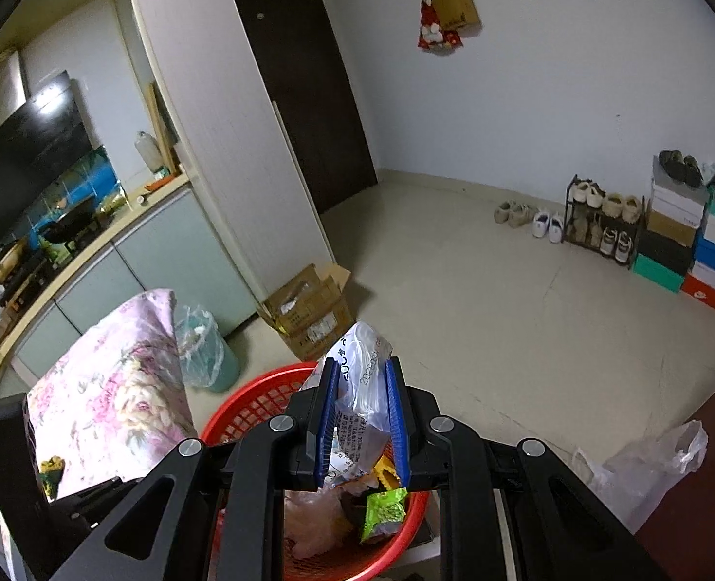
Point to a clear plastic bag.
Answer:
(647, 467)

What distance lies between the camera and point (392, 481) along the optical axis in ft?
0.833

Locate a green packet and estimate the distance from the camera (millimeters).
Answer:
(384, 509), 227 millimeters

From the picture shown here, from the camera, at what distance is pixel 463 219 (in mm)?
1596

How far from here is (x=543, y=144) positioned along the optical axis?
3.985 ft

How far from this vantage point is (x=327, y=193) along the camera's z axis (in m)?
2.129

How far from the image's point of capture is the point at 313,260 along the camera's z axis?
1.175m

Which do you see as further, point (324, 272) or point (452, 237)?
point (452, 237)

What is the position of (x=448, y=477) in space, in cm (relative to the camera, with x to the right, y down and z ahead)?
(2.3, 4.7, 6.2)

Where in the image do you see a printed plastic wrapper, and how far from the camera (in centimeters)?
[362, 365], 11.5 centimeters

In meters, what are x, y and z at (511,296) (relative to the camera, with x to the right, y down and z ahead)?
(0.623, 0.022, 1.100)

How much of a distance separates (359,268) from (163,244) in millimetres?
936

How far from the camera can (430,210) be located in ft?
5.804

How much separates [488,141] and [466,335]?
1.177 meters

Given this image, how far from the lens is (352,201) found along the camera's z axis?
2.160 metres

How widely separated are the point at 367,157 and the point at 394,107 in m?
0.509

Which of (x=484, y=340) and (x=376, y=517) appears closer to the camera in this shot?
(x=376, y=517)

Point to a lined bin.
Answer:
(204, 350)

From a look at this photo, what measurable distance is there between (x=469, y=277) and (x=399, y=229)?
1.938 feet

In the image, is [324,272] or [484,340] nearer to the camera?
[484,340]

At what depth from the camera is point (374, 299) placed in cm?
131.0
